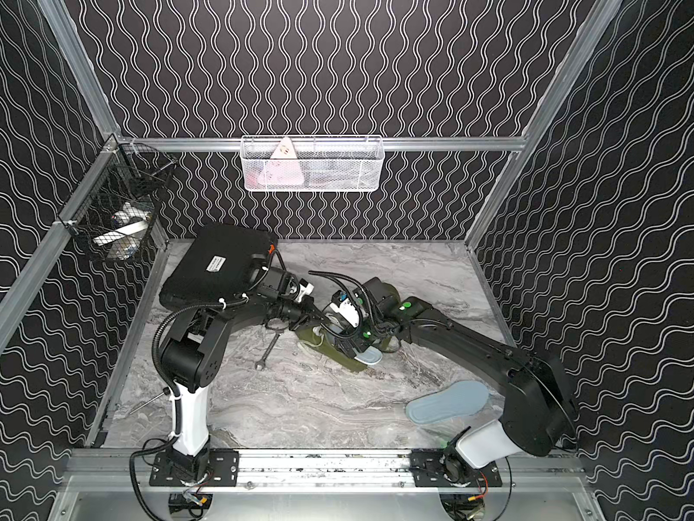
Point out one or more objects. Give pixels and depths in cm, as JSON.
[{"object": "white wire basket", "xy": [322, 163], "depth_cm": 130.2}, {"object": "pink triangle card", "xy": [283, 167], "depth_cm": 88.1}, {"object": "white items in black basket", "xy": [129, 221], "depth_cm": 86.8}, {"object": "black tool case", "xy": [215, 270], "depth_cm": 104.9}, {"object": "black wire basket", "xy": [114, 208], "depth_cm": 96.2}]
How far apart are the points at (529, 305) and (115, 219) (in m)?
1.177
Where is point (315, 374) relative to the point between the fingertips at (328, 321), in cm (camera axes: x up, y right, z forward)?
-14.7, -3.6, -0.8
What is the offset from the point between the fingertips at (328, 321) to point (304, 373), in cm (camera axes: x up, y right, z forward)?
-14.5, -6.8, -0.5
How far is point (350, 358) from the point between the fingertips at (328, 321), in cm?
16.7
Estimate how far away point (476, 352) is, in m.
0.501
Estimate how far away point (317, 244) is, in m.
1.226
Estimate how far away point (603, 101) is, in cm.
71.9
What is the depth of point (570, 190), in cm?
80.2
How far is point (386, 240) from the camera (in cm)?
126.7
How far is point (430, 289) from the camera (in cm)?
109.9
